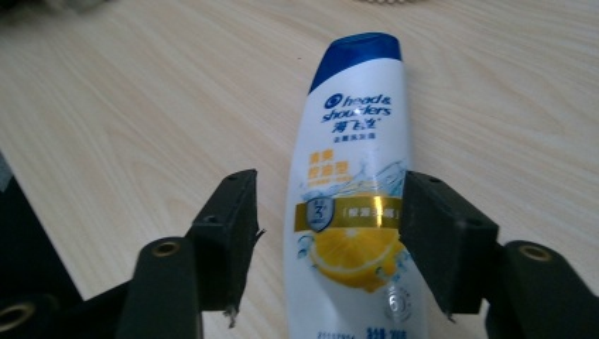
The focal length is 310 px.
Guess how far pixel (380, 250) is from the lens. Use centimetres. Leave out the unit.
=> 11.8
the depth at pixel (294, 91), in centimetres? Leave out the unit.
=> 20.4
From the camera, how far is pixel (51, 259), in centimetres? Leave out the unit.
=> 23.9
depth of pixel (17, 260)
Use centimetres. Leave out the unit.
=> 24.5
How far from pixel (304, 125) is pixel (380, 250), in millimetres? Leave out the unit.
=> 73
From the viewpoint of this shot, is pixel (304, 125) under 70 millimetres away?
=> no
